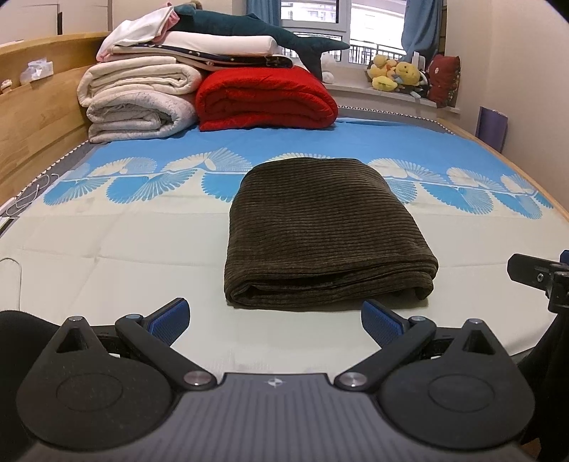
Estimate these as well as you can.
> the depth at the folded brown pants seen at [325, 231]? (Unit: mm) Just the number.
402
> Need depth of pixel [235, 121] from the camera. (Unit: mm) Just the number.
1014
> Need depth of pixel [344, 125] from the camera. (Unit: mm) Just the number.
1142
